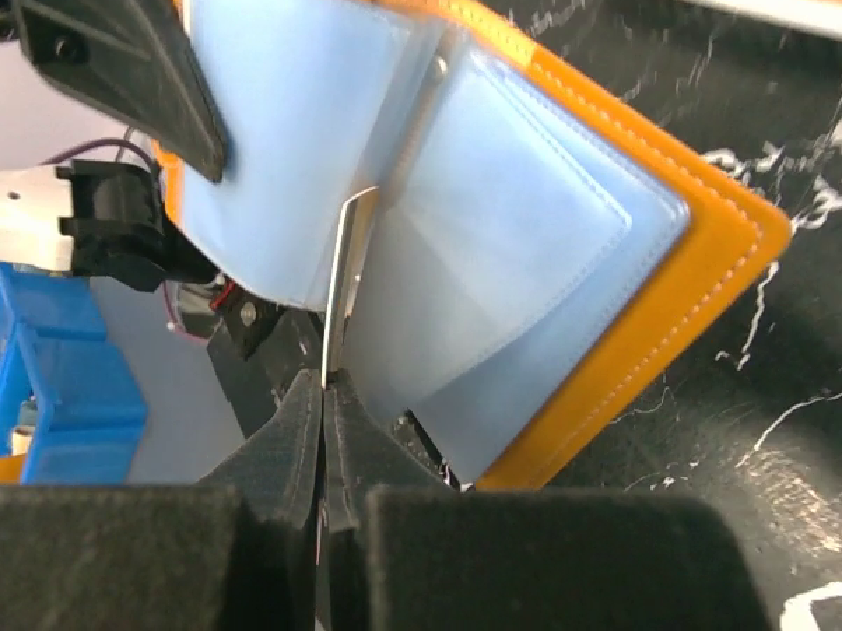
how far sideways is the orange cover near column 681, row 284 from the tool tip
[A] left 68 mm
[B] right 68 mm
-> [B]
